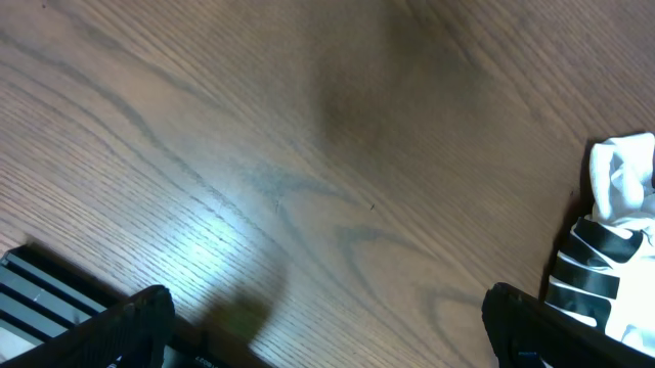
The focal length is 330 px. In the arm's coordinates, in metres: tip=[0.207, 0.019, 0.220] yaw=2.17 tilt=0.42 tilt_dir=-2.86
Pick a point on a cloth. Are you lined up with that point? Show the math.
Cloth: at (601, 290)
Going straight down, the gripper lands at: (295, 204)
Error right in the image ≈ 0.313 m
Error up in the image ≈ -0.086 m
Image right, in the arm's axes = (cos(yaw), sin(yaw)) = (cos(2.17), sin(2.17)) = (-0.564, 0.826)
Image up, in the arm's axes = (-sin(yaw), cos(yaw)) = (-0.826, -0.564)
Move = error right × image right + error up × image up = 0.313 × (-0.564, 0.826) + (-0.086) × (-0.826, -0.564) = (-0.105, 0.307) m
Goal = tip + move = (0.207, 0.019) + (-0.105, 0.307) = (0.102, 0.326) m
Length of the move = √((-0.105)² + 0.307²) = 0.324 m
Lined up (within 0.02 m)? 0.324 ≥ 0.02, so no
